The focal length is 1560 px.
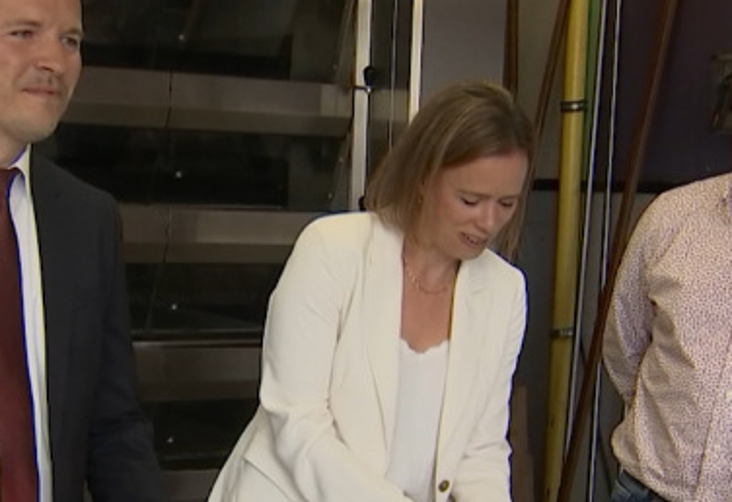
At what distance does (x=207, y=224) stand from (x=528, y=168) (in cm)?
121

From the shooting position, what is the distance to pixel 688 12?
3990 mm

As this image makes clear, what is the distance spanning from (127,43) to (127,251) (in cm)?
44

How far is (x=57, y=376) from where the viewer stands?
201cm

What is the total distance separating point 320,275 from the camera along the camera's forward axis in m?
2.30

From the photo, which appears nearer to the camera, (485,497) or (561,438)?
(485,497)

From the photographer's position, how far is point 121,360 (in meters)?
2.18

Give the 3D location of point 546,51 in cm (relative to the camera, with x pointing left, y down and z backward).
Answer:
(-48, -53, -425)

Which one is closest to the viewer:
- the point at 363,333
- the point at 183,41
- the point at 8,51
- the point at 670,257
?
the point at 8,51

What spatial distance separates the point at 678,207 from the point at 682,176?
1.22 m

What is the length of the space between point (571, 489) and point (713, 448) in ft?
5.20

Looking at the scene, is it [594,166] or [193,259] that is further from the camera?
[594,166]

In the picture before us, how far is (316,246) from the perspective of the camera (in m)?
2.33

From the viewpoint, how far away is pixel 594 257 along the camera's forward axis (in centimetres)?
418

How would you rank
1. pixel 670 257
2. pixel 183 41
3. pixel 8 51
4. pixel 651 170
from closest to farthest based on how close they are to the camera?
pixel 8 51, pixel 670 257, pixel 183 41, pixel 651 170

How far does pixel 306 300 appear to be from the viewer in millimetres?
2290

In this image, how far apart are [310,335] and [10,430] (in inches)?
19.9

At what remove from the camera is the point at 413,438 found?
7.67 feet

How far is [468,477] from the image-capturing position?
2371 mm

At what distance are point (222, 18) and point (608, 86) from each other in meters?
1.24

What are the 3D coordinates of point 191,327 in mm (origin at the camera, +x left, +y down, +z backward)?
(384, 169, -3419)

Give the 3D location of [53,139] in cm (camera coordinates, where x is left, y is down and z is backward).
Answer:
(64, -23, -321)

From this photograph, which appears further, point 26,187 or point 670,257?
point 670,257
